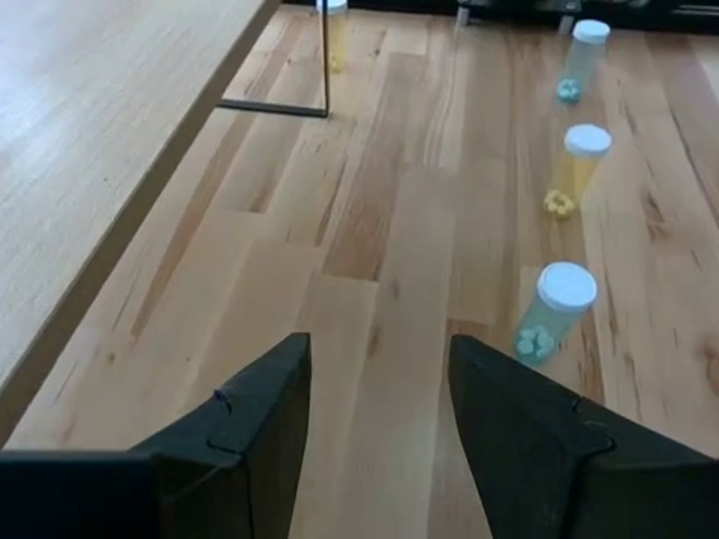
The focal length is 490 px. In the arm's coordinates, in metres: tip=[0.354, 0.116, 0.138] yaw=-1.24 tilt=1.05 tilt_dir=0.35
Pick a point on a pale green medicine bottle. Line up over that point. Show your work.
Pale green medicine bottle: at (566, 292)
Where the gripper would land: (377, 526)
Offset right in the picture ≈ 0.093 m
Offset up in the picture ≈ 0.086 m
Picture right, in the arm's axes = (cos(yaw), sin(yaw)) = (cos(-1.24), sin(-1.24)) = (0.325, -0.946)
Picture up, in the arm's axes = (-sin(yaw), cos(yaw)) = (0.946, 0.325)
Move = offset right * picture right + offset up * picture up = 0.093 * (0.325, -0.946) + 0.086 * (0.946, 0.325) = (0.112, -0.060) m
New position = tip + move = (0.354, 0.116) + (0.112, -0.060) = (0.466, 0.056) m
Distance to move = sqrt(0.112^2 + (-0.060)^2) = 0.127 m
Lined up before the move (within 0.02 m)? 0.127 >= 0.02, so no
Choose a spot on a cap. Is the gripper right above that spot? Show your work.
Cap: at (592, 30)
Where the gripper would land: (377, 526)
Offset right in the picture ≈ 0.189 m
Offset up in the picture ≈ 0.346 m
Picture right, in the arm's axes = (cos(yaw), sin(yaw)) = (cos(-1.24), sin(-1.24)) = (0.325, -0.946)
Picture up, in the arm's axes = (-sin(yaw), cos(yaw)) = (0.946, 0.325)
Move = offset right * picture right + offset up * picture up = 0.189 * (0.325, -0.946) + 0.346 * (0.946, 0.325) = (0.389, -0.066) m
New position = tip + move = (0.354, 0.116) + (0.389, -0.066) = (0.743, 0.050) m
Distance to move = sqrt(0.389^2 + (-0.066)^2) = 0.395 m
Lined up (within 0.02 m)? 0.395 >= 0.02, so no
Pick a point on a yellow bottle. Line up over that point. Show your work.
Yellow bottle: at (586, 136)
Where the gripper would land: (377, 526)
Offset right in the picture ≈ 0.139 m
Offset up in the picture ≈ 0.205 m
Picture right, in the arm's axes = (cos(yaw), sin(yaw)) = (cos(-1.24), sin(-1.24)) = (0.325, -0.946)
Picture up, in the arm's axes = (-sin(yaw), cos(yaw)) = (0.946, 0.325)
Move = offset right * picture right + offset up * picture up = 0.139 * (0.325, -0.946) + 0.205 * (0.946, 0.325) = (0.239, -0.065) m
New position = tip + move = (0.354, 0.116) + (0.239, -0.065) = (0.593, 0.051) m
Distance to move = sqrt(0.239^2 + (-0.065)^2) = 0.248 m
Lined up before the move (within 0.02 m)? 0.248 >= 0.02, so no
